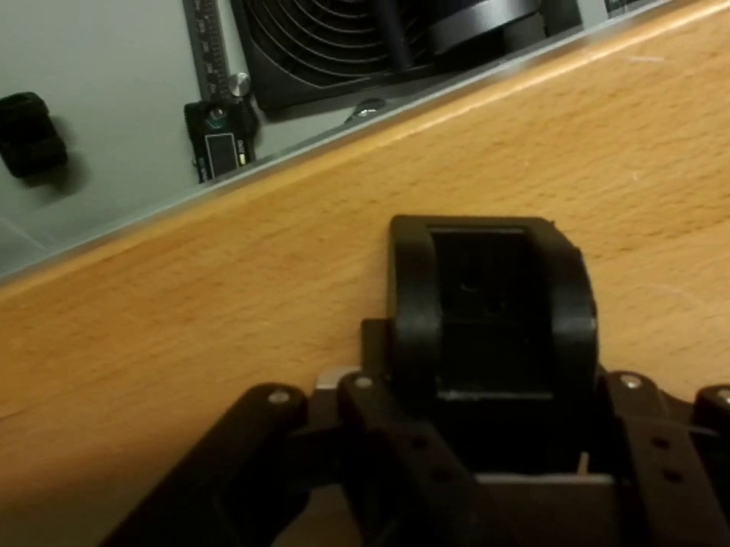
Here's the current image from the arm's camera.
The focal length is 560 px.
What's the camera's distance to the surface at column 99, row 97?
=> 29.7 centimeters
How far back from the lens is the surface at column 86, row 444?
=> 19.2 centimeters
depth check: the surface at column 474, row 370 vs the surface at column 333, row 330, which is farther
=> the surface at column 333, row 330
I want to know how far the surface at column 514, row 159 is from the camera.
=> 15.0 centimeters
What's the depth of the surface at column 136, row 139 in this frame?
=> 30.4 centimeters
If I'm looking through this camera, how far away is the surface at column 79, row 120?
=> 30.2 centimeters
